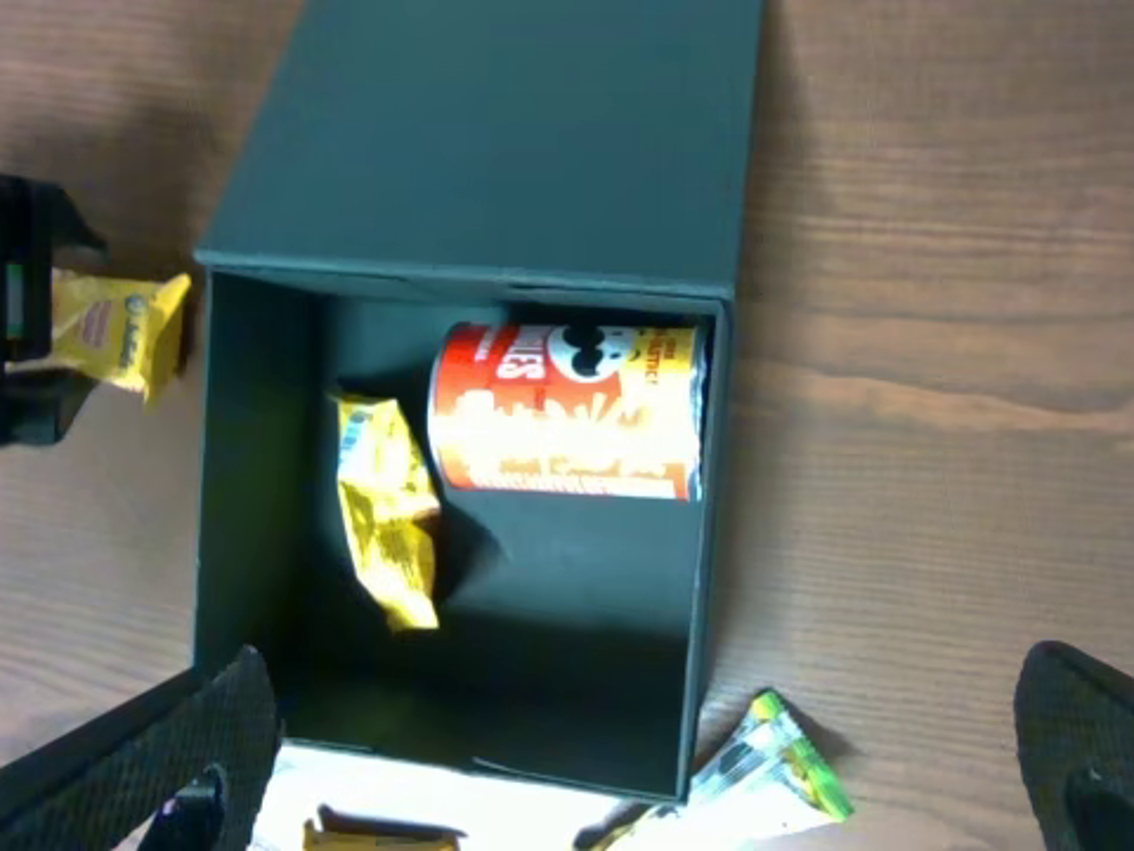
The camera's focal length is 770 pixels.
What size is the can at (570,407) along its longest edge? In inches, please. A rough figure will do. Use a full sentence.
The actual length of the can at (570,407) is close to 4 in.
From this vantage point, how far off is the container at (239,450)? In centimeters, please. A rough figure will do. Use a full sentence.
In camera coordinates, the container at (239,450) has a depth of 31 cm.
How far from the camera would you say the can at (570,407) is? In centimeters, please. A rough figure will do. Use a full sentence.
From the viewpoint of this photo, the can at (570,407) is 28 cm away.
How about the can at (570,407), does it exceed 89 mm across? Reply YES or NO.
NO
